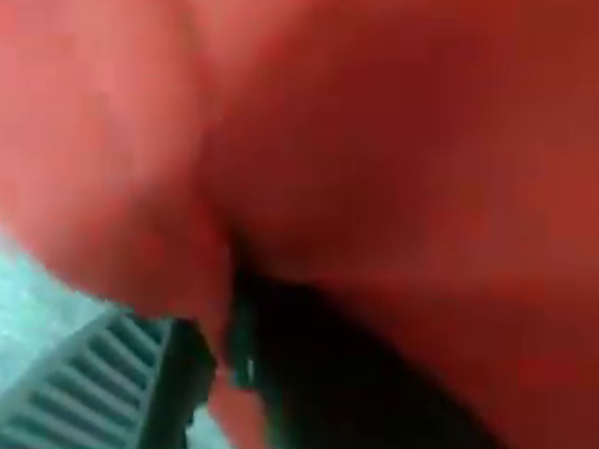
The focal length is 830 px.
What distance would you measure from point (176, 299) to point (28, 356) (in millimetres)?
57

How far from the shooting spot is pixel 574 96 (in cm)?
8.1

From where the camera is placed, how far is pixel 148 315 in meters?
0.12

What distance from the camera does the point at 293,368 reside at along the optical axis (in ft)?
0.34

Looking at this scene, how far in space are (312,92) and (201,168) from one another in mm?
20

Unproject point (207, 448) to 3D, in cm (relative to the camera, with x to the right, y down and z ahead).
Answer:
(-1.9, 4.6, 17.5)

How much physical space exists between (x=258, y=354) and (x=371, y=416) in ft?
0.08

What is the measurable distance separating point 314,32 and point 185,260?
0.04 meters

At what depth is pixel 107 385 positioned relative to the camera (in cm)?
10.2

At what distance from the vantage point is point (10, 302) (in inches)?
5.70

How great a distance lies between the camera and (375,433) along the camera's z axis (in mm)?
92

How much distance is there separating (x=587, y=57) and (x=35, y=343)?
115 mm

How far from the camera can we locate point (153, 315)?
0.12 meters

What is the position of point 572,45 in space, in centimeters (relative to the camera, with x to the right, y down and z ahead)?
(2.5, -1.7, 7.6)

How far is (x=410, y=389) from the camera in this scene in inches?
3.91

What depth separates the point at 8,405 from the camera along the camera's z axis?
0.10m

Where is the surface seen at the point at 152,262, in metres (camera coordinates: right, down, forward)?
(-0.020, 0.005, 0.114)
